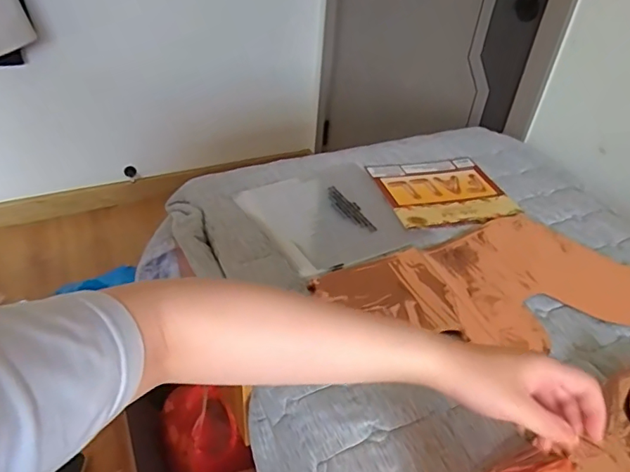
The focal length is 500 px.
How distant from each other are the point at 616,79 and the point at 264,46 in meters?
1.293

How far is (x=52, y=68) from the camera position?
1.546 m

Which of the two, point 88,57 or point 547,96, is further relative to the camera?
point 88,57

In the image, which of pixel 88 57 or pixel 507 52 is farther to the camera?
pixel 88 57

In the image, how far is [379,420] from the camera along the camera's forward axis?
453 mm

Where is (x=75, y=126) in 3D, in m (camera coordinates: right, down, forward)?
(-0.796, -0.361, 1.719)

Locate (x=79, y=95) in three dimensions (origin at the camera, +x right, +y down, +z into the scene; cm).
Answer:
(-74.3, -44.2, 163.3)

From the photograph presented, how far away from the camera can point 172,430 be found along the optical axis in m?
0.770

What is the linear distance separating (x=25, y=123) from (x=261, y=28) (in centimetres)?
85.6

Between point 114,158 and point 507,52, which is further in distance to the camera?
point 114,158

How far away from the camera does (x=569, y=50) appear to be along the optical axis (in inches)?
39.15

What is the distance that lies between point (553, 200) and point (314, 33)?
145.5cm

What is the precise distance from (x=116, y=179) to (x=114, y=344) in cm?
165.3

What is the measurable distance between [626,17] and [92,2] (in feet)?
4.249

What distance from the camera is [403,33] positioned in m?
2.203

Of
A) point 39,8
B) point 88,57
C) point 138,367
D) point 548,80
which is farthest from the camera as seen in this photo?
point 88,57

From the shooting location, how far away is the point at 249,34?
6.051 ft

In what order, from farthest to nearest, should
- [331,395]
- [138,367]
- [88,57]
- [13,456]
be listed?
[88,57]
[331,395]
[138,367]
[13,456]

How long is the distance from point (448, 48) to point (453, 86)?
17.3 centimetres

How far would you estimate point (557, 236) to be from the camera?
0.688 m

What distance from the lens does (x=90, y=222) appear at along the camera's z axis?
1.732 meters

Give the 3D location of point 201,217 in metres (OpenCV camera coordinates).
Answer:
(-0.149, -0.023, 0.669)

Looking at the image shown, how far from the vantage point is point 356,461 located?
0.424 meters
